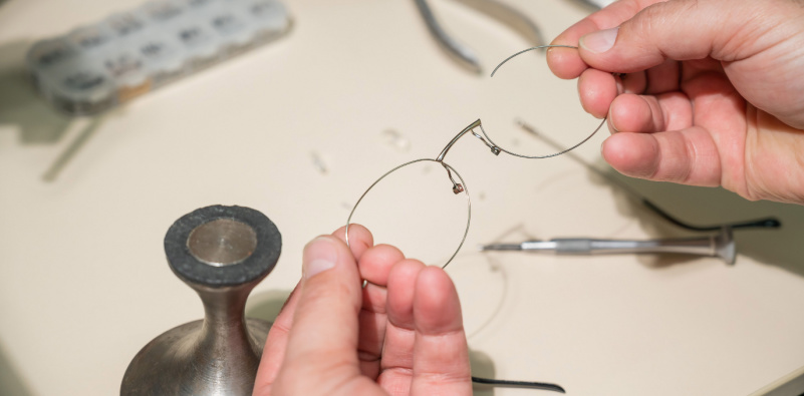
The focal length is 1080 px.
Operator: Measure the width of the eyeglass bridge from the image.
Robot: 2.0 centimeters
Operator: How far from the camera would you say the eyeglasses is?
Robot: 44.7 centimeters
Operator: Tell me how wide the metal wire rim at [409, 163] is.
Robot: 4.5 centimeters
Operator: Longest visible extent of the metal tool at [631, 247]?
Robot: 9.9 centimeters
